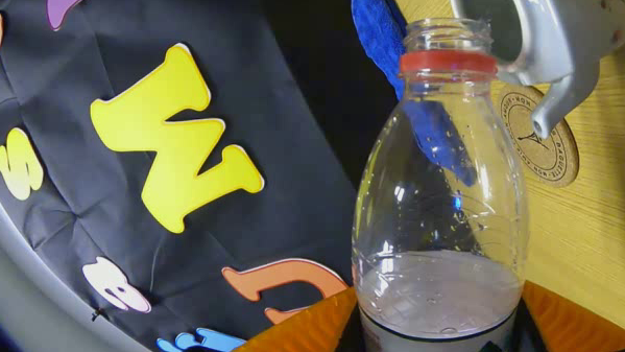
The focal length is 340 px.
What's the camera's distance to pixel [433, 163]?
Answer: 0.082 metres
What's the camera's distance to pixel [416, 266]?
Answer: 0.086 metres
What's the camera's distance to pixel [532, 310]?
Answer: 0.089 metres
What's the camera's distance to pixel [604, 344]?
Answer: 0.058 metres
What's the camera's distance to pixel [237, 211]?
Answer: 0.675 metres
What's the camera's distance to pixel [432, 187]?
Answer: 0.082 metres
